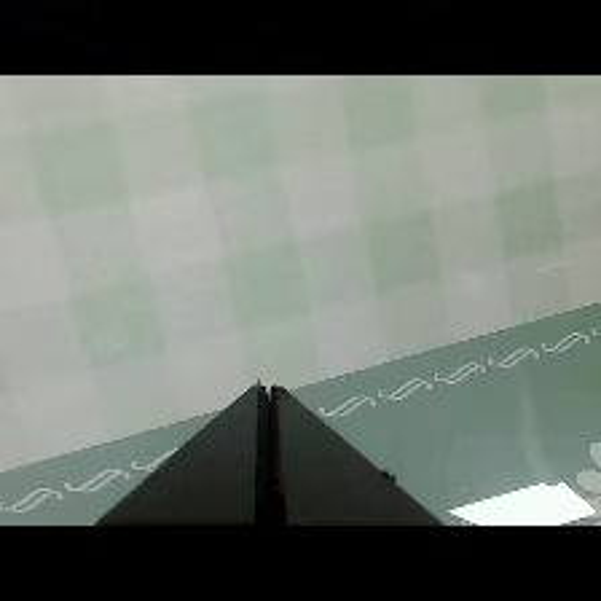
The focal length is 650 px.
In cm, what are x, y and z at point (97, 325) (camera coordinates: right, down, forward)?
(-9.3, 0.8, 32.9)

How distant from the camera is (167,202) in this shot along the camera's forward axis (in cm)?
32.8

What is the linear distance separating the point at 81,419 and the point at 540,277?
0.891 feet

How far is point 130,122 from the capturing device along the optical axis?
31.9cm

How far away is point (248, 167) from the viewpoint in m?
0.335

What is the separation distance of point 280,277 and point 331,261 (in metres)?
0.030

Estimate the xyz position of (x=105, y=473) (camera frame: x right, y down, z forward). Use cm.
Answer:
(-9.2, 8.6, 33.9)

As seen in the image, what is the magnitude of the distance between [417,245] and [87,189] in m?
0.179

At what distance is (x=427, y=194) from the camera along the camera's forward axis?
35.9 centimetres

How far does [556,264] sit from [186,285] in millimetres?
218

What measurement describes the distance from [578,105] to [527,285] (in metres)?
0.107

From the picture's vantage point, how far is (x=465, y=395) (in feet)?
1.244

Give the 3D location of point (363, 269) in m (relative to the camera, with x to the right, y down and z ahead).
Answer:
(0.046, -0.023, 0.356)

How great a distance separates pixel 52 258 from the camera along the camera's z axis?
31.9cm

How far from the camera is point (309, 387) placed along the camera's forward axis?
0.358 meters

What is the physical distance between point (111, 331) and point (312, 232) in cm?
11.8

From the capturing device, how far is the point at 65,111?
0.311 metres

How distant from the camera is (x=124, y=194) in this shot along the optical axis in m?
0.323
